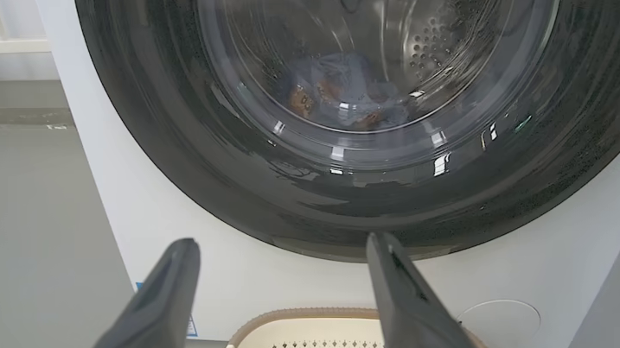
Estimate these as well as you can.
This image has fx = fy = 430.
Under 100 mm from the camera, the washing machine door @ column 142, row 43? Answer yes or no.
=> no
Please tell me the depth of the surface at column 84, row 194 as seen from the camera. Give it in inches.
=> From the viewpoint of this photo, the surface at column 84, row 194 is 34.3 in away.
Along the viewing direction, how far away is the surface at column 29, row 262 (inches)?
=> In camera coordinates, the surface at column 29, row 262 has a depth of 28.3 in.
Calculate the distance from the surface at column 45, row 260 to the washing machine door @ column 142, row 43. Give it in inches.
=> A straight line from the surface at column 45, row 260 to the washing machine door @ column 142, row 43 would be 22.6 in long.
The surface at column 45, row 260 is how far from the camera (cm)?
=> The z-distance from the camera to the surface at column 45, row 260 is 72.8 cm.
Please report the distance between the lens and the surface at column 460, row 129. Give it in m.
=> The estimated depth of the surface at column 460, row 129 from the camera is 0.402 m.
